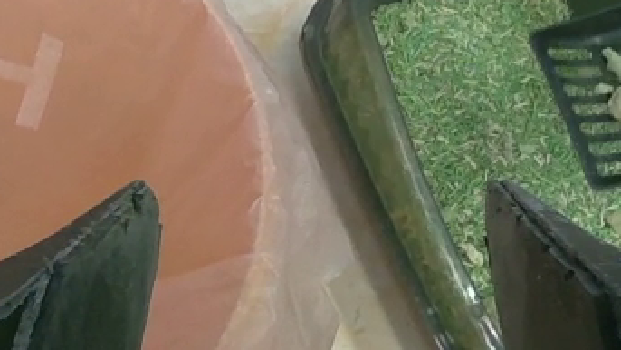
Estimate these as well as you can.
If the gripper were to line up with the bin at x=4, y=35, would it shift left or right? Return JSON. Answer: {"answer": "left"}
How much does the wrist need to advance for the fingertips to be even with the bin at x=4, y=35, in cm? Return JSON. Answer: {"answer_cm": 13.4}
